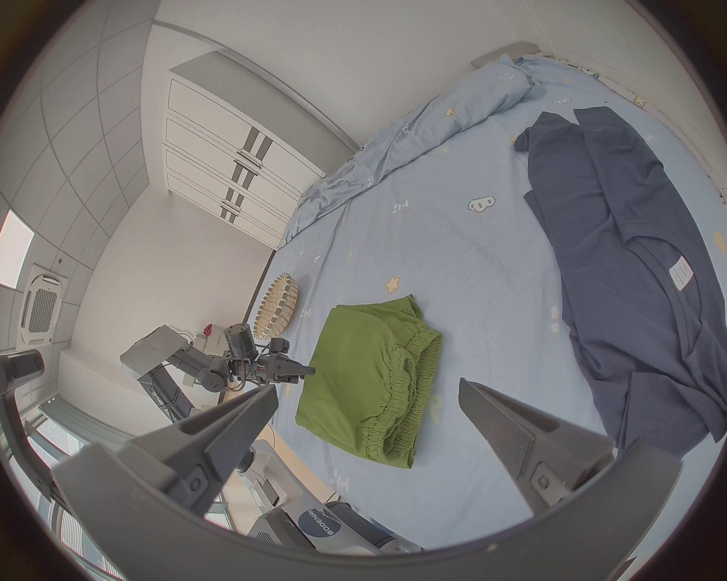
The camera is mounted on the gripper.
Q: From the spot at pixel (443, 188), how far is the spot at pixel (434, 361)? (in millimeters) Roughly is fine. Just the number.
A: 383
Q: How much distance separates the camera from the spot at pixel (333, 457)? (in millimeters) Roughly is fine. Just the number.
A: 304
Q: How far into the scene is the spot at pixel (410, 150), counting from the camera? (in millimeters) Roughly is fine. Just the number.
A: 558
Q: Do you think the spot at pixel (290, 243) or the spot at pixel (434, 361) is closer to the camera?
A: spot at pixel (434, 361)
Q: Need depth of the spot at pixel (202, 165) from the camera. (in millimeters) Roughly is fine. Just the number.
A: 1308
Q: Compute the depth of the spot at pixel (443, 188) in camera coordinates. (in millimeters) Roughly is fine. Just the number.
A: 410
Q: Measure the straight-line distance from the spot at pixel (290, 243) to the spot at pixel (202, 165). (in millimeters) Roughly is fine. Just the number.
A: 1330
